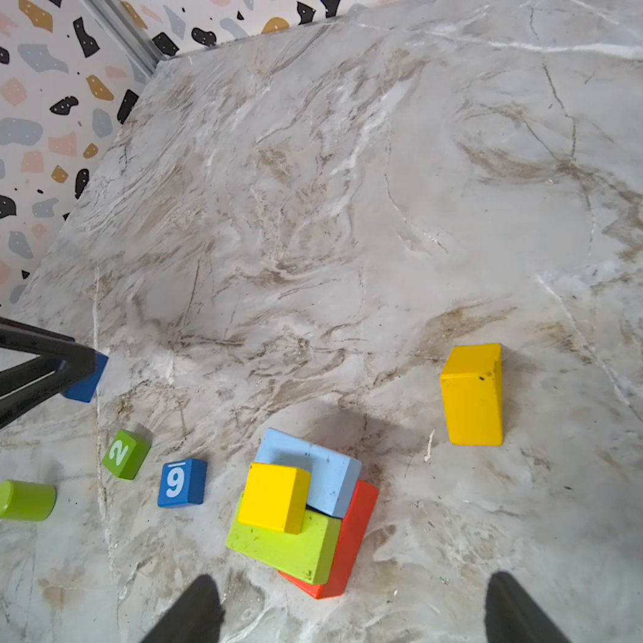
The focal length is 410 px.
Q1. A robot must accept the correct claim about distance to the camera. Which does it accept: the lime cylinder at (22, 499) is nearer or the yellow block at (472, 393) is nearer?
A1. The yellow block is nearer

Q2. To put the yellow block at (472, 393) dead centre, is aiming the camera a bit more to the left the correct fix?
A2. No

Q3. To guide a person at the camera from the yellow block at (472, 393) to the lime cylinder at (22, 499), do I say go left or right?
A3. Left

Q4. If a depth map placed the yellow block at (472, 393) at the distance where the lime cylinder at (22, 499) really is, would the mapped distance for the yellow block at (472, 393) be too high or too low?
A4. Too high

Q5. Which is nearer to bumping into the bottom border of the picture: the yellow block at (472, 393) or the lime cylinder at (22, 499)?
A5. The lime cylinder

